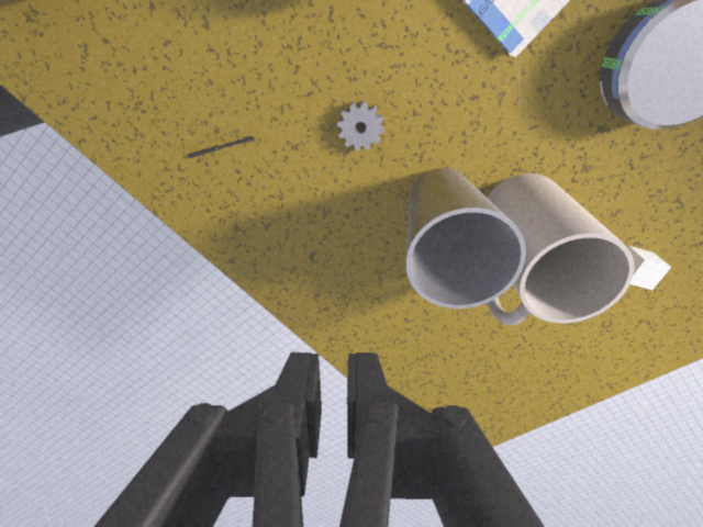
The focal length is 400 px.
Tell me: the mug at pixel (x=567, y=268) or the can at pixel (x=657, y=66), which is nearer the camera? can
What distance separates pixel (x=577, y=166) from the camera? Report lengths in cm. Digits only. 34.3
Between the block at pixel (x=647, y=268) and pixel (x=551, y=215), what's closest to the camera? pixel (x=551, y=215)
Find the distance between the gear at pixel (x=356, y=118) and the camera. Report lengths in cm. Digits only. 31.9
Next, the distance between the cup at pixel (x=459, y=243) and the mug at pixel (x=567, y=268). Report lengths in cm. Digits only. 8.8
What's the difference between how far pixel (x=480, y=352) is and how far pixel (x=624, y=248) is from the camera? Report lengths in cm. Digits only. 20.1
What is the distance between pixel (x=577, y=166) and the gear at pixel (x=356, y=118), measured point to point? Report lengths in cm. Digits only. 19.3
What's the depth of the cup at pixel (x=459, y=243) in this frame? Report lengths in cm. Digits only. 34.0
